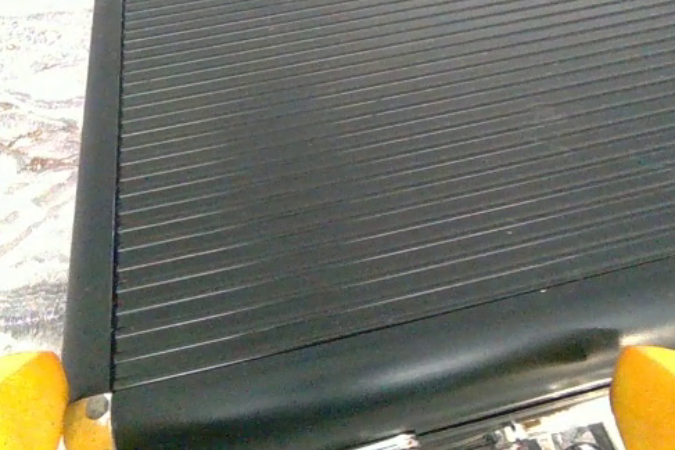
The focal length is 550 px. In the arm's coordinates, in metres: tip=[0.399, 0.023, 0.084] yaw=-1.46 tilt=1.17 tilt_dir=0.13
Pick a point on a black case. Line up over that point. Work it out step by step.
Black case: pixel (423, 128)
Going straight down, the gripper lands at: (335, 384)
Offset right in the image ~ 0.021 m
Offset up in the image ~ 0.060 m
Image right, in the arm's axes = (cos(yaw), sin(yaw)) = (cos(-1.46), sin(-1.46)) = (0.111, -0.994)
Image up, in the arm's axes = (-sin(yaw), cos(yaw)) = (0.994, 0.111)
Move = offset right * image right + offset up * image up = 0.021 * (0.111, -0.994) + 0.060 * (0.994, 0.111) = (0.062, -0.014) m
Target = tip + move = (0.399, 0.023) + (0.062, -0.014) = (0.461, 0.009) m
Length of the move = sqrt(0.062**2 + (-0.014)**2) = 0.064 m
Lined up to begin with (within 0.02 m)? 0.064 >= 0.02, so no
